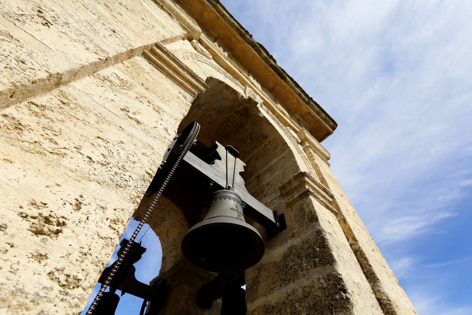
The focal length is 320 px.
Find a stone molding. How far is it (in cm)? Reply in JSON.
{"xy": [175, 69], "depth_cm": 290.8}
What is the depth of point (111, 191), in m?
1.648
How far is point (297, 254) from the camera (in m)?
2.860
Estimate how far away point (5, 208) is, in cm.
130.8
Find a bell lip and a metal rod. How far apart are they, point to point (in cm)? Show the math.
Bell lip: pixel (222, 222), depth ≈ 236.1 cm
Metal rod: pixel (227, 170), depth ≈ 313.1 cm
Offset across the image ≈ 35.5 cm
Depth offset = 313.1 - 236.1 = 77.0 cm
Straight-line distance = sqrt(offset across the image^2 + depth offset^2) = sqrt(35.5^2 + 77.0^2) = 84.8 cm
